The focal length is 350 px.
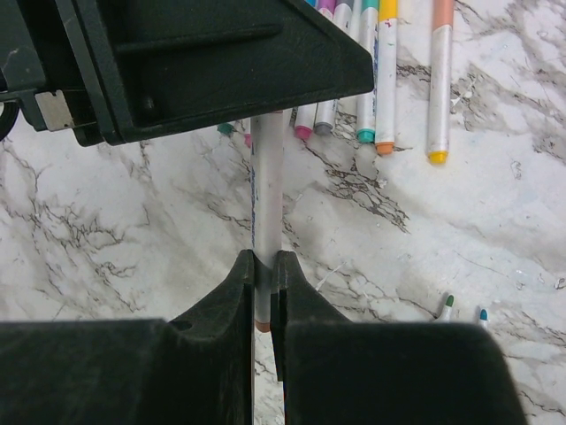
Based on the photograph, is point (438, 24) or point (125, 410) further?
point (438, 24)

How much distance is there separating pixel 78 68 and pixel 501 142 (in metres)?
0.246

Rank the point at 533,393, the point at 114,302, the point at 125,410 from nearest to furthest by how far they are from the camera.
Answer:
the point at 125,410, the point at 533,393, the point at 114,302

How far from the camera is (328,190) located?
0.250 metres

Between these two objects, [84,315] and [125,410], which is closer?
[125,410]

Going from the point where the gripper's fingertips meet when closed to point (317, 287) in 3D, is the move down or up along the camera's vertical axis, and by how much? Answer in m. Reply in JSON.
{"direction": "down", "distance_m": 0.034}

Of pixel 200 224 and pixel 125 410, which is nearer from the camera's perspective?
pixel 125 410

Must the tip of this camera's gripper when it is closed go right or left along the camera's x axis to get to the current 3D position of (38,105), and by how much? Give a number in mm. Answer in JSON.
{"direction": "left", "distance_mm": 56}

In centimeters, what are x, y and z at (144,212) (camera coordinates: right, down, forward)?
(-11.0, -0.2, 27.2)

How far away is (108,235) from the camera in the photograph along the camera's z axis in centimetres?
27.6

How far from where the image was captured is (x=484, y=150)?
23.4cm

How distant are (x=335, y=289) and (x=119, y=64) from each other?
0.647ft

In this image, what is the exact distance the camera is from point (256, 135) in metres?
0.134

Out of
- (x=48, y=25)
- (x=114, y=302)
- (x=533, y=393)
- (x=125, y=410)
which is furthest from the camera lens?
(x=114, y=302)

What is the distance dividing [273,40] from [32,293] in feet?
0.974

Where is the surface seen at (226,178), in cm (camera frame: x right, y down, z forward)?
(-4.4, -2.7, 26.3)

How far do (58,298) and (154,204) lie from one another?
0.113 meters

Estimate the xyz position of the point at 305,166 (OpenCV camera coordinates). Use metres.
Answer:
(0.015, -0.034, 0.253)

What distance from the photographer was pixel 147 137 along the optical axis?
10.1 centimetres

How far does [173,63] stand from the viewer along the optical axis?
0.104 metres

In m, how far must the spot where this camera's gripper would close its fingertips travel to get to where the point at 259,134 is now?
0.051

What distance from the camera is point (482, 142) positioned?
0.770ft

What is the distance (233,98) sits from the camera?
110 mm

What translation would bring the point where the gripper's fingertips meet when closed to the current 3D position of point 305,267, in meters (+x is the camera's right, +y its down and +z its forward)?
(0.022, 0.020, 0.101)

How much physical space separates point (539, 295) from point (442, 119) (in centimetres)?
13.1

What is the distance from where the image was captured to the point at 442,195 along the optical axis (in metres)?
0.237

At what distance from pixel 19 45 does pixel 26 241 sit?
262mm
